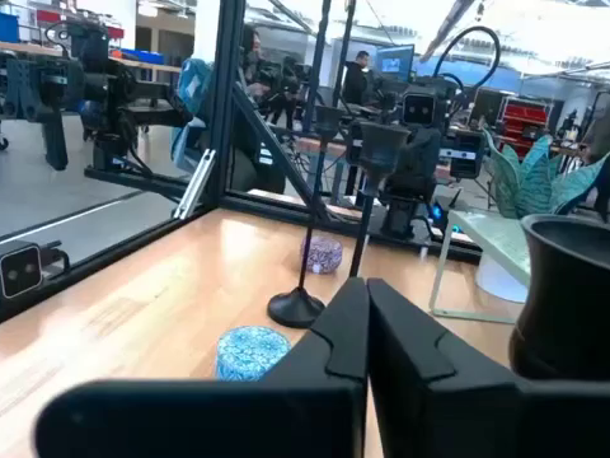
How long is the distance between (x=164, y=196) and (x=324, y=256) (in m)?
0.453

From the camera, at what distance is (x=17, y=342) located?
0.367 meters

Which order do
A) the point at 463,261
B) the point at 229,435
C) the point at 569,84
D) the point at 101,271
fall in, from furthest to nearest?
the point at 569,84
the point at 463,261
the point at 101,271
the point at 229,435

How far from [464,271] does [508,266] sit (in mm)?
347

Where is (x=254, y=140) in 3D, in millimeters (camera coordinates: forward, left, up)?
(823, 98, 174)

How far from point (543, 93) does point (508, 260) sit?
462.5 centimetres

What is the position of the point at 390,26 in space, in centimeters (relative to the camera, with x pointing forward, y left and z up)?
(393.6, -83.5, 196.5)

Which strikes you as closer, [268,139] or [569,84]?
[268,139]

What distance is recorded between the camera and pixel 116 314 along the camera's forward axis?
1.396ft

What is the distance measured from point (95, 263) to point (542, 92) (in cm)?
473.4

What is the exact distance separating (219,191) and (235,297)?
355 millimetres

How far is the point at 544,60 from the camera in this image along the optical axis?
13.712 ft

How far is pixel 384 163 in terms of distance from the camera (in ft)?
1.251

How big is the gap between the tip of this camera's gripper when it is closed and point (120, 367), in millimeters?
316

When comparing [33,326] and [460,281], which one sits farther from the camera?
[460,281]

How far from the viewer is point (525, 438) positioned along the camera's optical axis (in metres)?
0.035

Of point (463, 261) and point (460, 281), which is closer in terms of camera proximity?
point (460, 281)

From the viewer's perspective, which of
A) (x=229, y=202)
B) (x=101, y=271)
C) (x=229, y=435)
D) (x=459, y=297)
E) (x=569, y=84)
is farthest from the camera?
(x=569, y=84)

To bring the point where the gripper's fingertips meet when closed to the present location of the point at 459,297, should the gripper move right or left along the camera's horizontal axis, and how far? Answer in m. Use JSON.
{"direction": "right", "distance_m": 0.208}

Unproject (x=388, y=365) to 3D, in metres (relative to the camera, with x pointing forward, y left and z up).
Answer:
(0.078, -0.016, -0.026)

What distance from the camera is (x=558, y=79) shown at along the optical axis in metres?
4.050

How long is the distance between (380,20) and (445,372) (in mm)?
4434

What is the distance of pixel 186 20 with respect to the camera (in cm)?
411.6

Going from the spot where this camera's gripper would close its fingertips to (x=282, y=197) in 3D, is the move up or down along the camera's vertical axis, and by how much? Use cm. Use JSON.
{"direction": "up", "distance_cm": 8.3}

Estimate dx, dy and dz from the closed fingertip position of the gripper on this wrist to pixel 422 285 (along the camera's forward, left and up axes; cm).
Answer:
(49.9, -15.8, -6.6)

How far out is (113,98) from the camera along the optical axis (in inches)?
32.72

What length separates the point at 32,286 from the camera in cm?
42.5
